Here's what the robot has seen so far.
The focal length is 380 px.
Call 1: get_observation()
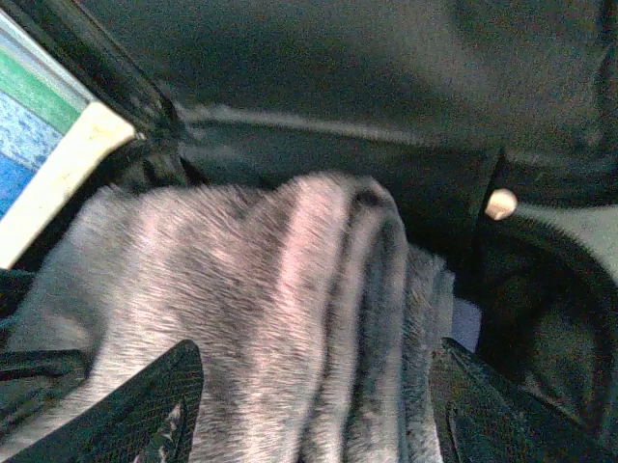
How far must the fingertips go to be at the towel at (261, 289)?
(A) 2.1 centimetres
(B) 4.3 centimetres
(B) 4.3 centimetres
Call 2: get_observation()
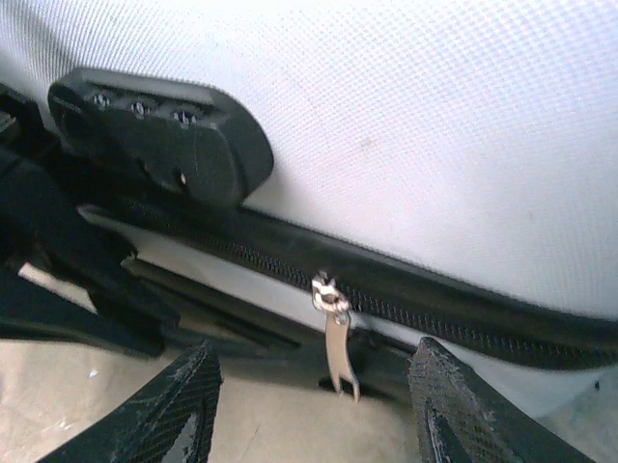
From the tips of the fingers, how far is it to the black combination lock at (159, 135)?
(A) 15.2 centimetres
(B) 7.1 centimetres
(B) 7.1 centimetres
